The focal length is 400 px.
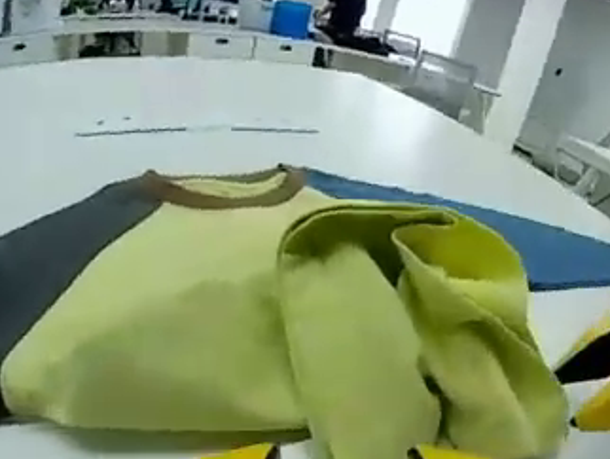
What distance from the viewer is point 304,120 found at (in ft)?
1.763

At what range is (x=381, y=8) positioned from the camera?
5.506 m

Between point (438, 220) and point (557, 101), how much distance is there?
500.3 cm

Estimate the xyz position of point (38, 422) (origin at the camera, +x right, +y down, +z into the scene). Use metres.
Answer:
(-0.112, 0.073, 0.124)

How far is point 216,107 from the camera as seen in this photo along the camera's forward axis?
531mm

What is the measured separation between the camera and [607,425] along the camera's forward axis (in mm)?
109

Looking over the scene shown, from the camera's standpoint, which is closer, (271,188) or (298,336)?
(298,336)

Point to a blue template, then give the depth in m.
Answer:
(550, 243), 0.355 m

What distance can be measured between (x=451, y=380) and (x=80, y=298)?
175 millimetres

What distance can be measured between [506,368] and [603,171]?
2.328 metres

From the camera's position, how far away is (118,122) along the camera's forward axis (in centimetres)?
42.7

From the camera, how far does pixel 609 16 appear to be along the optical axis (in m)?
3.119

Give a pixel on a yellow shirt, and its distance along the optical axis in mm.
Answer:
[190, 319], 147 mm

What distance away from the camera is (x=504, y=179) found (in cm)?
51.8

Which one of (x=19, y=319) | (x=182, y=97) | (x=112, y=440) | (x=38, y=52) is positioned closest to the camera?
(x=112, y=440)

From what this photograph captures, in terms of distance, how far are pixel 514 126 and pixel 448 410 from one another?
4692 millimetres

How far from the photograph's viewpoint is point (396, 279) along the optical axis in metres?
0.178

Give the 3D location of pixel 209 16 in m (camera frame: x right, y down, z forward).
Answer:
(-1.314, -2.881, 4.732)

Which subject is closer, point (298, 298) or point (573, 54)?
point (298, 298)
